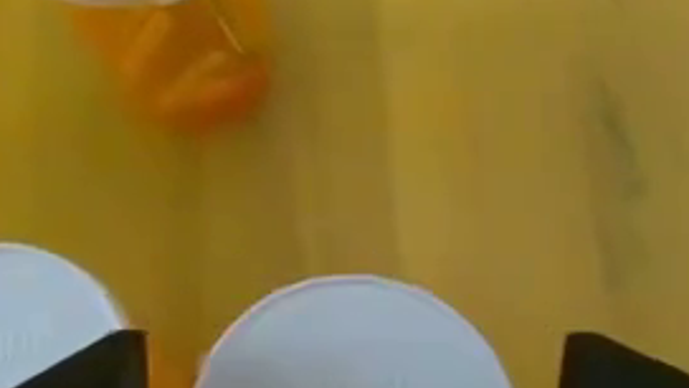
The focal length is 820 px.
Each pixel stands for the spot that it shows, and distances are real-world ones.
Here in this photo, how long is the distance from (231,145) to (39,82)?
0.051 meters

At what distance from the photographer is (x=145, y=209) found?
0.607 feet

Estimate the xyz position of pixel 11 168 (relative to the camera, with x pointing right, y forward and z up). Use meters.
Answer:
(-0.078, 0.189, 0.006)

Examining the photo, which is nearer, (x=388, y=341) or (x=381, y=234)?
(x=388, y=341)

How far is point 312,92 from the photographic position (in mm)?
193

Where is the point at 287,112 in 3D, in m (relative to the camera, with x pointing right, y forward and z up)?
(-0.014, 0.192, 0.019)

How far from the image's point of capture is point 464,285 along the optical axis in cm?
17.8

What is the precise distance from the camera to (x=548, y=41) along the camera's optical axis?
196 millimetres

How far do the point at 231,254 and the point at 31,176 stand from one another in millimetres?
52

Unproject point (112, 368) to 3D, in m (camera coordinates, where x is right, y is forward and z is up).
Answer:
(-0.026, 0.089, -0.019)

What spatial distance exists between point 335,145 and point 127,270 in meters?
0.055

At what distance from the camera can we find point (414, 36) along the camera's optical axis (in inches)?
7.75

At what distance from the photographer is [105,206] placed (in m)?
0.185

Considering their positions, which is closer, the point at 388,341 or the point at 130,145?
the point at 388,341

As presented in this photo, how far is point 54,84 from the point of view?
0.642 ft

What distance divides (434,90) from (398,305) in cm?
9.5

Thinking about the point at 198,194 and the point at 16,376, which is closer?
the point at 16,376

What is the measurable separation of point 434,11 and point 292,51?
1.38 inches

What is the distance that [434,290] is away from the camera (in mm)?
178

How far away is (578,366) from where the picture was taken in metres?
0.103

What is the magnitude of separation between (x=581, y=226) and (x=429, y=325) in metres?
0.086
